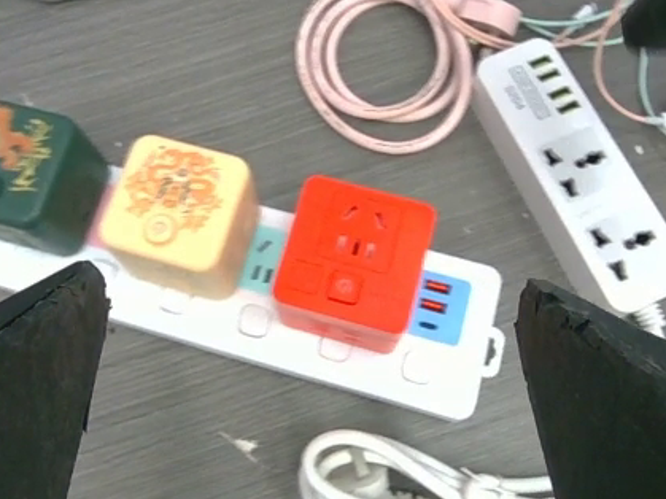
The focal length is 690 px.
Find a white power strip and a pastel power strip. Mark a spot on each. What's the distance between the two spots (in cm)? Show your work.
White power strip: at (619, 250), depth ≈ 35.0 cm
Pastel power strip: at (426, 375), depth ≈ 33.2 cm
Difference in the image plane ≈ 11.7 cm
Depth difference = 35.0 − 33.2 = 1.8 cm
Straight-line distance = √(difference in the image plane² + depth difference²) = √(11.7² + 1.8²) = 11.8 cm
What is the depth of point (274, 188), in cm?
39.8
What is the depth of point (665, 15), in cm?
20.5
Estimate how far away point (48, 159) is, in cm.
31.0
